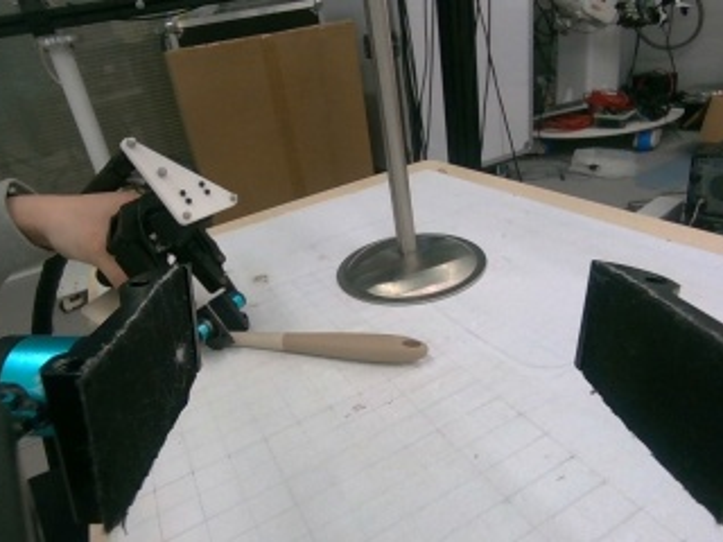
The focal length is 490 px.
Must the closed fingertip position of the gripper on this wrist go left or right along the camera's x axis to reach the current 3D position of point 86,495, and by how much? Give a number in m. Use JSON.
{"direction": "left", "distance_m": 0.039}

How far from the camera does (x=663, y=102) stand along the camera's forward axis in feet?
10.297

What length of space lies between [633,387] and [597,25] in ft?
11.273

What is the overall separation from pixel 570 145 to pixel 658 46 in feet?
3.756

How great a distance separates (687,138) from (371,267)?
3247 millimetres

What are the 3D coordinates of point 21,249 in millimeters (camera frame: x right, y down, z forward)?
(-266, -17, 368)

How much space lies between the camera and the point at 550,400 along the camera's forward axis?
1.003 ft

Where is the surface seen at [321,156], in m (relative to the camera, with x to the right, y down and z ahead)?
(-0.170, -0.483, 2.075)

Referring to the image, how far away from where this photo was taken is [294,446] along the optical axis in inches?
11.98

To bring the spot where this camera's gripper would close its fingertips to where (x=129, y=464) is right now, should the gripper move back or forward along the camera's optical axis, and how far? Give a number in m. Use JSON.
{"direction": "back", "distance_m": 0.042}

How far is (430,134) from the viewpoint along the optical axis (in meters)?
1.699

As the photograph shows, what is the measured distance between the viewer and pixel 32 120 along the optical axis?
261.5 cm

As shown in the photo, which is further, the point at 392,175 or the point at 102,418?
the point at 392,175

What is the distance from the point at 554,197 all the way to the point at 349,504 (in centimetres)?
48.2

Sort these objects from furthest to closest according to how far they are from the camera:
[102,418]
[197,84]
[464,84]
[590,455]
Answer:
[197,84], [464,84], [590,455], [102,418]

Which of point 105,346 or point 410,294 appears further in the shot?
point 410,294

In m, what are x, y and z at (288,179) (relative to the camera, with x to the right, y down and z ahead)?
(-0.307, -0.381, 2.030)

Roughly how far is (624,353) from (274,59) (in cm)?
197.6

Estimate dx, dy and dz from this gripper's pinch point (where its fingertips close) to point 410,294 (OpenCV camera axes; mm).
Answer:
(40, 13, 325)

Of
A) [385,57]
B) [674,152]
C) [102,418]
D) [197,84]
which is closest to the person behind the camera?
[102,418]

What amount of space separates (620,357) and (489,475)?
19.6cm

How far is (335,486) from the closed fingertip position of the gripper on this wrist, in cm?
19.7

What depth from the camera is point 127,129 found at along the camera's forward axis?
2.656 meters

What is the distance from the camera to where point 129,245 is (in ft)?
1.203

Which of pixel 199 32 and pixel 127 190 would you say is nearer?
pixel 127 190

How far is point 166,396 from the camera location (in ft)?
0.270

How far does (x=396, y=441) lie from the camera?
29.6cm
